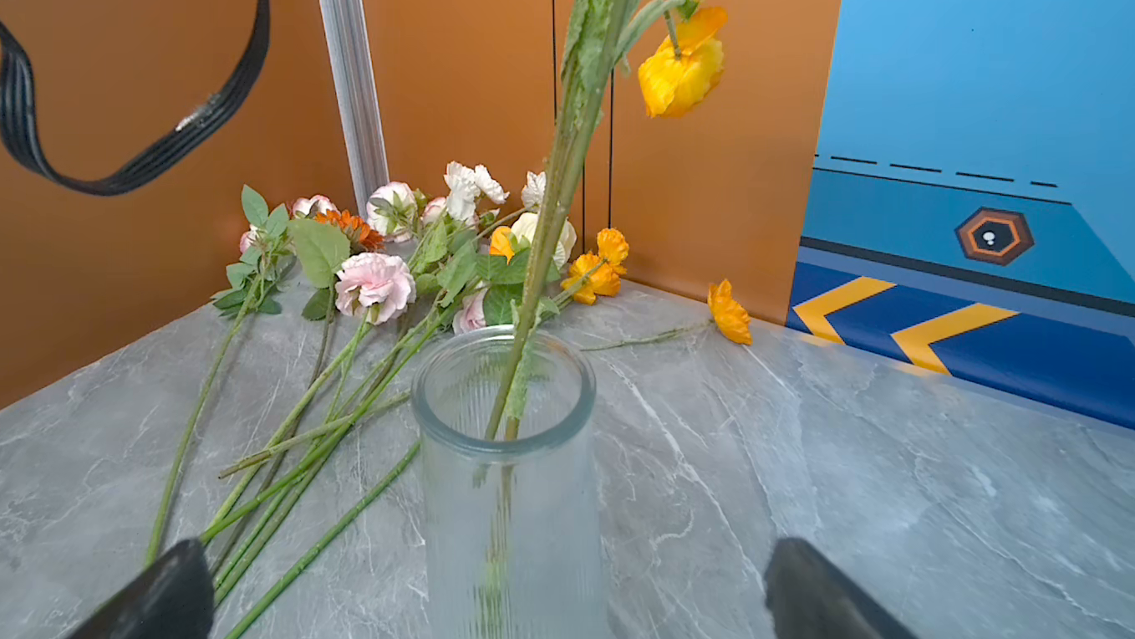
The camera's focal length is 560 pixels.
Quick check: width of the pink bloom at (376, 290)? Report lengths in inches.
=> Something like 3.1 in.
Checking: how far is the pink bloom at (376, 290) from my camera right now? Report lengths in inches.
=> About 21.4 in.
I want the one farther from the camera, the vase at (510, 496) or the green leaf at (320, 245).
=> That would be the green leaf.
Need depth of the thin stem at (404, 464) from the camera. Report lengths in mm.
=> The depth is 435 mm.
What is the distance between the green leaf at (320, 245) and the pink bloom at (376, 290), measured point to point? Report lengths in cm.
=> approx 16.2 cm
